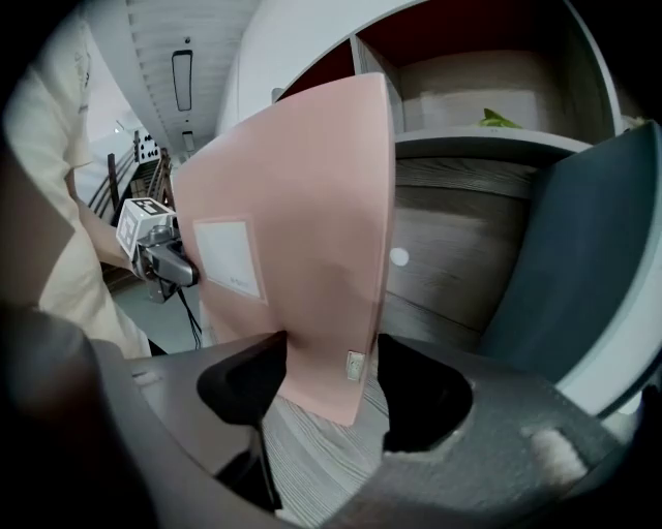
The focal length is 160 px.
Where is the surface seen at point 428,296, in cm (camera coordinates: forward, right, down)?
(32.8, 23.0, 8.7)

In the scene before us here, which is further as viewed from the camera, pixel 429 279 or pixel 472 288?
pixel 429 279

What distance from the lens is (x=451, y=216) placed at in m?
0.244

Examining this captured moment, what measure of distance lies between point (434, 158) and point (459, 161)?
1.68 inches

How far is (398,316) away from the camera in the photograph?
1.306 ft

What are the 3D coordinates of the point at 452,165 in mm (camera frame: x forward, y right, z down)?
(197, 202, -155)

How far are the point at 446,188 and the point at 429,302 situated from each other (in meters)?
0.253

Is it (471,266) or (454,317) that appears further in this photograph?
(454,317)

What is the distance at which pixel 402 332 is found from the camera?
402 mm

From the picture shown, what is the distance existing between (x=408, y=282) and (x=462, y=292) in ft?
0.425

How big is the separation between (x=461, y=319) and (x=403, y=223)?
255mm

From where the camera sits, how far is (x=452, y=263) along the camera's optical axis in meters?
0.269

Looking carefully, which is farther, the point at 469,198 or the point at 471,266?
the point at 471,266

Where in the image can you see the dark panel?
(579, 270)

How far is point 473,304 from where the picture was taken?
9.83 inches

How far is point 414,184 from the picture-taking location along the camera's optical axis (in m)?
0.265

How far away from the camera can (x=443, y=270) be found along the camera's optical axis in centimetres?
28.8

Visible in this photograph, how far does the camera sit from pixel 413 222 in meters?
0.309
